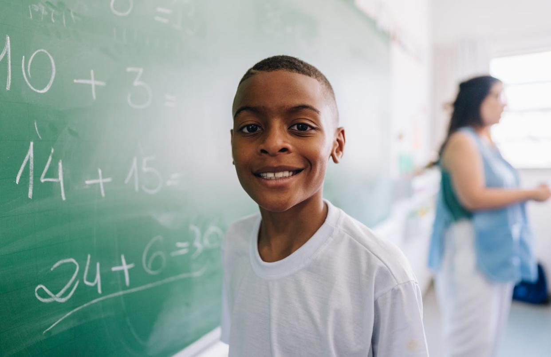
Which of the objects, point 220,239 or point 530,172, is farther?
point 530,172

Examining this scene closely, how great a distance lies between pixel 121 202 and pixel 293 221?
1.31 ft

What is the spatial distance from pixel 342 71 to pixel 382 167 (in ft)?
2.61

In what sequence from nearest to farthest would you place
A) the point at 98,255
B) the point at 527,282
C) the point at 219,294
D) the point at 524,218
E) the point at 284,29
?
the point at 98,255 → the point at 219,294 → the point at 284,29 → the point at 524,218 → the point at 527,282

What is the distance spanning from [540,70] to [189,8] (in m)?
3.89

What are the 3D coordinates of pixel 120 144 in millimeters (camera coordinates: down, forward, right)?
(-75, 789, -344)

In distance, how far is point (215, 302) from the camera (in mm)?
1070

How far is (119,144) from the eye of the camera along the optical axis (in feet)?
2.58

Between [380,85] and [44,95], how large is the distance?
6.20 ft

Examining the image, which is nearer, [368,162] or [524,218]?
[524,218]

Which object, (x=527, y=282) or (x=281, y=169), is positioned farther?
(x=527, y=282)

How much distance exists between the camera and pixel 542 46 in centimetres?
340

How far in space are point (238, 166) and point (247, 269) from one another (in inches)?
9.0

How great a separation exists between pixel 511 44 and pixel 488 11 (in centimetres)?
40

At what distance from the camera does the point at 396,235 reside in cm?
246

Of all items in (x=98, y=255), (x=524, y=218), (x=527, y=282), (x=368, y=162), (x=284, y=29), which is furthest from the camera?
(x=527, y=282)

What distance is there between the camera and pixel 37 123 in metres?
0.65

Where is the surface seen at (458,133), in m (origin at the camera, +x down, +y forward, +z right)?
(-0.20, 1.56, 0.80)

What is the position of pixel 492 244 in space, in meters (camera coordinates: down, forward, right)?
(0.28, 1.49, 0.91)

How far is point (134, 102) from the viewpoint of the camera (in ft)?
2.68

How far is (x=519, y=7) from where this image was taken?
3428 millimetres

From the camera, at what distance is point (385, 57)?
2.24 m

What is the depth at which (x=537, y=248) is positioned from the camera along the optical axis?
3461 mm
